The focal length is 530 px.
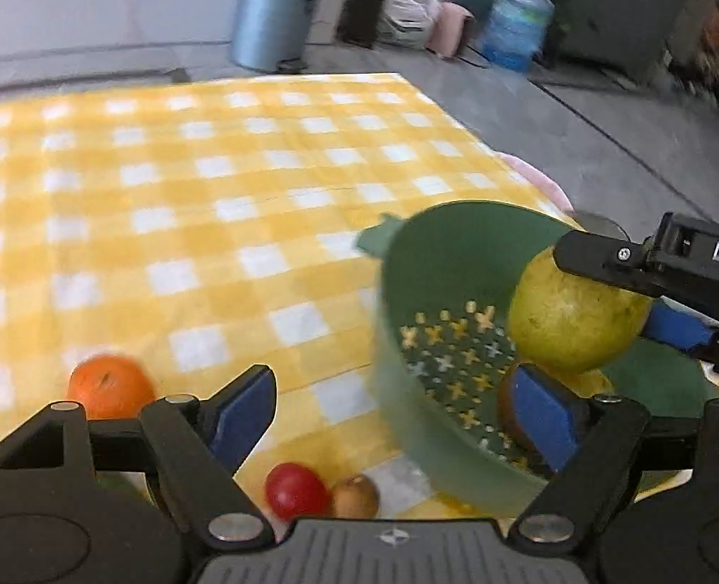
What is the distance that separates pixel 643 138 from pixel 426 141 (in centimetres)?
214.7

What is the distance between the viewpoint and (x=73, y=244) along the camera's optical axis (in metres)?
0.288

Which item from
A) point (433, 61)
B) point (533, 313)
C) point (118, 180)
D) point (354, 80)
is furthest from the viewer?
point (433, 61)

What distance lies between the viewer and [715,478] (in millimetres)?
62

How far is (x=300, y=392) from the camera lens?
26.5 centimetres

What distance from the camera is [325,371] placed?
27.7 cm

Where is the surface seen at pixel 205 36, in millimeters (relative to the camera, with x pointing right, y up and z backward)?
(-502, 799, -1492)

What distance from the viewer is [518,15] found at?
2046mm

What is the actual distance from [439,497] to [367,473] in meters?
0.037

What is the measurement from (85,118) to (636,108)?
9.505 feet

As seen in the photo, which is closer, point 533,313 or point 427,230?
point 533,313

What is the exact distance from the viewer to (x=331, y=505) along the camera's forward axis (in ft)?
0.699

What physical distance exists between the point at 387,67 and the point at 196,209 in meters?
1.678

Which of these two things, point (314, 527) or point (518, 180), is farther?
point (518, 180)

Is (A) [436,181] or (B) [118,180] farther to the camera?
(A) [436,181]

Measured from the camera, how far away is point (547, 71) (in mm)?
2445

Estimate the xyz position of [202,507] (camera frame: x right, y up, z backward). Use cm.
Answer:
(-2.2, -3.1, -6.8)

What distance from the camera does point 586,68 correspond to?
110.81 inches

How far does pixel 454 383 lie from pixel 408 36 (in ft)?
6.443

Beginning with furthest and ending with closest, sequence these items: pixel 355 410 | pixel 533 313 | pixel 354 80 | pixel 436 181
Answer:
pixel 354 80 → pixel 436 181 → pixel 355 410 → pixel 533 313

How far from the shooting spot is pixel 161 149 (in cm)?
38.0

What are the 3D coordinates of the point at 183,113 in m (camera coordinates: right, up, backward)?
(-0.155, 0.152, -0.423)

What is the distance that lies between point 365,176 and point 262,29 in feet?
3.964
